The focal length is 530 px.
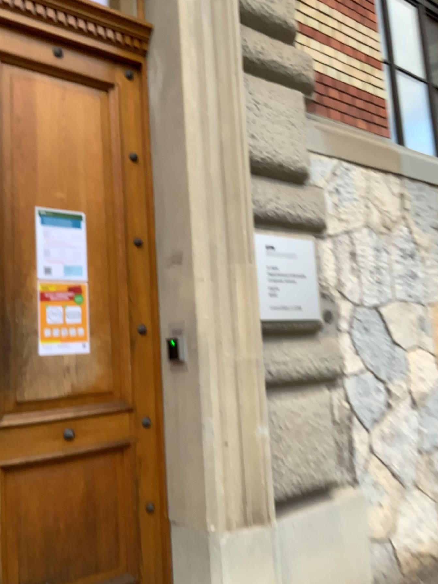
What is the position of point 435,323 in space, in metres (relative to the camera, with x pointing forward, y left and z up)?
(3.38, -1.39, -0.20)

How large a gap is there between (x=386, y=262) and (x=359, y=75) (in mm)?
1286

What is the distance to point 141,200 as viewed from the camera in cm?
244

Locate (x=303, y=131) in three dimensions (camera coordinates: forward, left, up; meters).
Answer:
(2.79, -0.45, 0.85)

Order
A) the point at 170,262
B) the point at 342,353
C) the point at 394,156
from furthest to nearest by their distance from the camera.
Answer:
the point at 394,156
the point at 342,353
the point at 170,262

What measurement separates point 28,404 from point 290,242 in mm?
1358

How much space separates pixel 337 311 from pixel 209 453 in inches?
43.0

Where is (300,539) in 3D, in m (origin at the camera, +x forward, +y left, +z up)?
(2.30, -0.35, -1.07)

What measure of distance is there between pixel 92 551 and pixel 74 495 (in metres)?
0.24

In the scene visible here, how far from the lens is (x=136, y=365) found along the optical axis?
2.33m

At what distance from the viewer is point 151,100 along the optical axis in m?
2.47

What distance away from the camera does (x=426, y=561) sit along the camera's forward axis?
2964mm

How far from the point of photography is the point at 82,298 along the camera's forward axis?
2233 millimetres

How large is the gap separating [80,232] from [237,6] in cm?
130

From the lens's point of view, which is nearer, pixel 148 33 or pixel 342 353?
pixel 148 33

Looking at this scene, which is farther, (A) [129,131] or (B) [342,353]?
(B) [342,353]

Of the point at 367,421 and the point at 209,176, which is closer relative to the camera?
the point at 209,176

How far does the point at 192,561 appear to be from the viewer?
2135 mm

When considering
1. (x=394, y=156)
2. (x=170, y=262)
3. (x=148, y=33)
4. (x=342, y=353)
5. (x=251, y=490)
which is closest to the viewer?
(x=251, y=490)

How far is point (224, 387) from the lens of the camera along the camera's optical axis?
2.16 m

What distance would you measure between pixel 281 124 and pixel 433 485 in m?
2.28

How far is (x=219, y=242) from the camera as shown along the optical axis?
2233 mm

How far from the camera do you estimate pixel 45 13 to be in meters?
2.24
